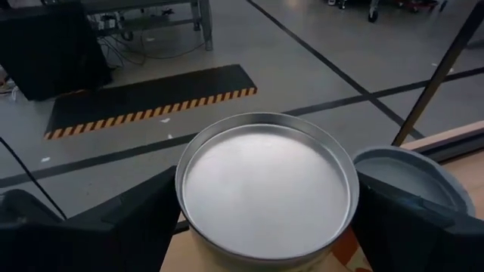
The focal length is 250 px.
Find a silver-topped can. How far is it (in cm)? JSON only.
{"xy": [266, 181], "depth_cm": 9.5}
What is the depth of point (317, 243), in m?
0.079
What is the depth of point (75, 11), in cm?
153.0
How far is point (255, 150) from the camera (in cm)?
10.6
